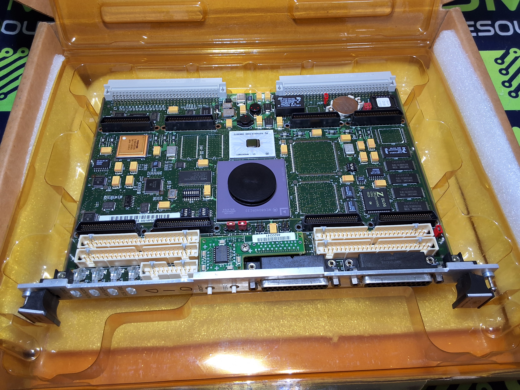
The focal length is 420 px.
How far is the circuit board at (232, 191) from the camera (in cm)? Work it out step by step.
Endpoints: (78, 214), (437, 214)
True span: about 24.4 cm
Span in the image = 437 - 78 = 359 px
Depth = focal length * true span / span in the image = 420 * 24.4 / 359 = 28.5 cm
